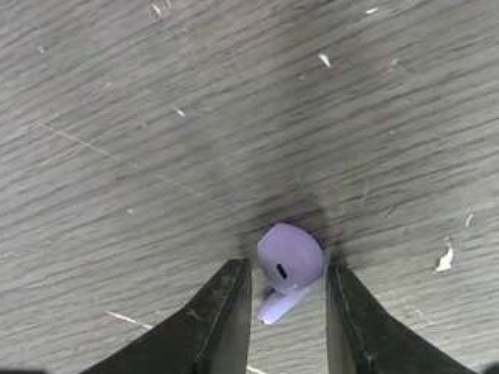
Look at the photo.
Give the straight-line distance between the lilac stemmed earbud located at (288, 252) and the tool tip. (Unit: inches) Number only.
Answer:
0.4
